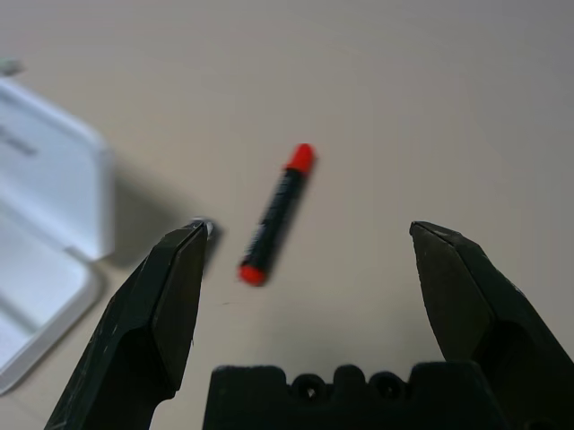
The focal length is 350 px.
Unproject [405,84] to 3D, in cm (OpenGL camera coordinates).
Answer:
(12.6, 13.3, -35.6)

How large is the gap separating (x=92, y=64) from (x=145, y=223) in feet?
0.690

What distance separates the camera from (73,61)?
0.358 m

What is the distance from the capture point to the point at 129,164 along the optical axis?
11.15 inches

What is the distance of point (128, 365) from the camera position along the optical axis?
2.90 inches

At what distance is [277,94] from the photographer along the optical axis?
339 mm

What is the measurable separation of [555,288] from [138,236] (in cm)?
28.8

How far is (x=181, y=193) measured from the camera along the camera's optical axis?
269 millimetres

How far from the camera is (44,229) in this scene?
241 millimetres

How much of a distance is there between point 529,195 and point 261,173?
216mm

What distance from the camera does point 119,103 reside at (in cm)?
32.4

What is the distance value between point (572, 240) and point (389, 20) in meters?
0.319

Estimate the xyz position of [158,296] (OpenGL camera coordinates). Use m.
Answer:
(-0.028, -0.019, -0.081)

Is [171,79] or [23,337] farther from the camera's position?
[171,79]

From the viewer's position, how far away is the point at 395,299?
0.748 ft

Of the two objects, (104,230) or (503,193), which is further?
(503,193)

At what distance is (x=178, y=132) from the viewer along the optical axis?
0.306m

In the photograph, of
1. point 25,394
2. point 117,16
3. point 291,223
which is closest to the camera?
point 25,394

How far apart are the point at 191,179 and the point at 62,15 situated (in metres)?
0.305

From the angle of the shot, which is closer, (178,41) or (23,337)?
(23,337)

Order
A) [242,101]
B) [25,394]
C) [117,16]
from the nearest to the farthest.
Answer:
1. [25,394]
2. [242,101]
3. [117,16]

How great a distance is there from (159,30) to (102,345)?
414 mm

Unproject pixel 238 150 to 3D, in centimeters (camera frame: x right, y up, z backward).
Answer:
(-3.6, 5.4, -29.6)
